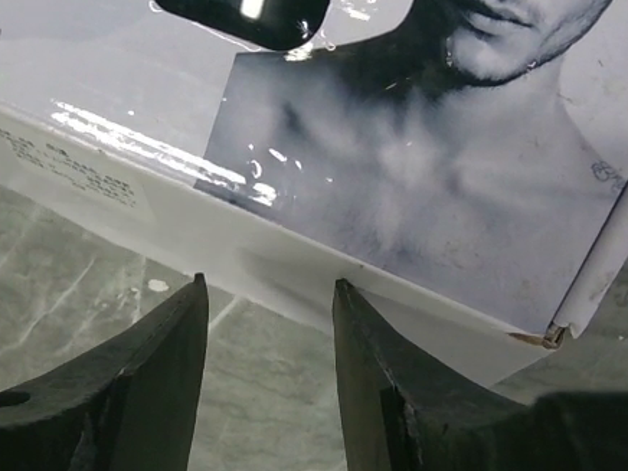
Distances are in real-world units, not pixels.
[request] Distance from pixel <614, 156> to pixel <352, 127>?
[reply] approximately 54 mm
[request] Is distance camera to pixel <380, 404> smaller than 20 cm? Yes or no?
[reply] yes
